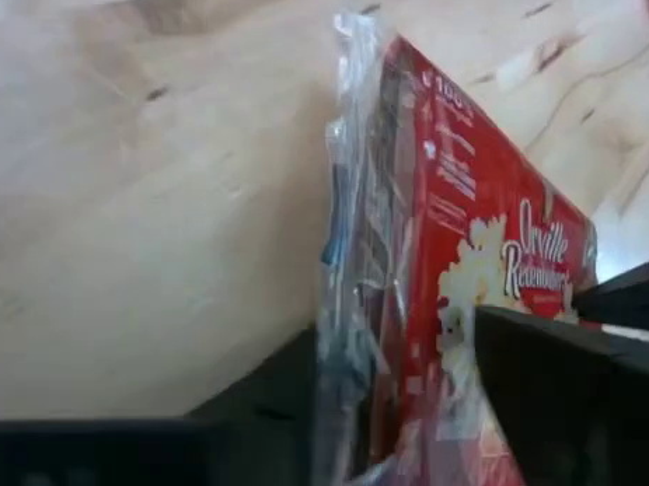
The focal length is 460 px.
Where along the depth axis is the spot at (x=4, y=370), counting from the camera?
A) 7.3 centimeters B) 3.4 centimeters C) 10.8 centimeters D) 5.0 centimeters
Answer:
A
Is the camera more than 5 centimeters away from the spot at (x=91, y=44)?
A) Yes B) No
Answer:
A
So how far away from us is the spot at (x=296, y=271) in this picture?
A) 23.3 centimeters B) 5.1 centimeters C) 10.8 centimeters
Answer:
C
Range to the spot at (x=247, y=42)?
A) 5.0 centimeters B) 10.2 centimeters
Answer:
B
